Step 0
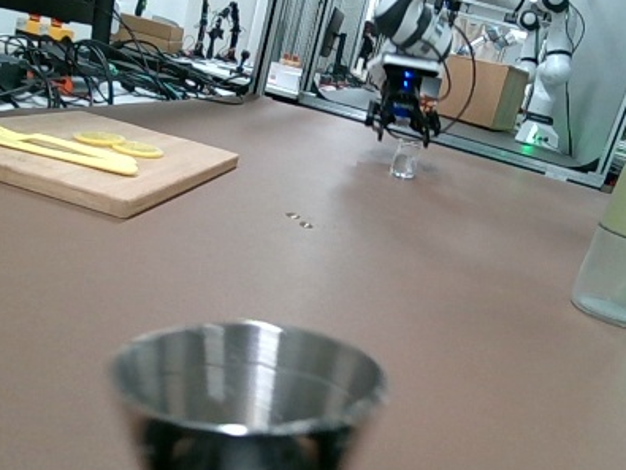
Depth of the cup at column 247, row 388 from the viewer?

About 138 mm.

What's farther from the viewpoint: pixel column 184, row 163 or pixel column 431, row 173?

Pixel column 431, row 173.

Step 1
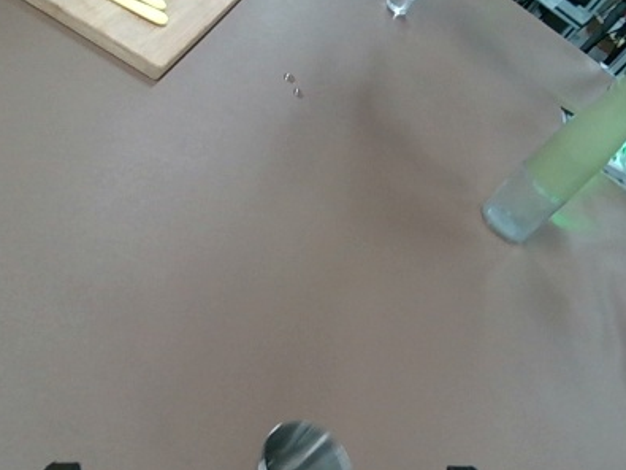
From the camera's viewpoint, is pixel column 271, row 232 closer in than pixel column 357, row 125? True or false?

True.

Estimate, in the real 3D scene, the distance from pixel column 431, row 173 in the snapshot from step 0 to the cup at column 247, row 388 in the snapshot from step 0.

About 1112 mm.

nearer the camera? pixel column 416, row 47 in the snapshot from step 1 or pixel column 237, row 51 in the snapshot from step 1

Pixel column 237, row 51 in the snapshot from step 1.

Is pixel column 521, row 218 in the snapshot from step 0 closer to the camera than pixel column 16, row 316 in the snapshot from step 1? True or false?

False.

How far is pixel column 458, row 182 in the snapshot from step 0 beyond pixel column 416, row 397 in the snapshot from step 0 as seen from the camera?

About 855 mm.

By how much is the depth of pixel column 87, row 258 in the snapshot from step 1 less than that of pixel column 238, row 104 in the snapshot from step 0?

1078 mm.

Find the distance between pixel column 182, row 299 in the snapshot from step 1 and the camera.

About 462 mm.

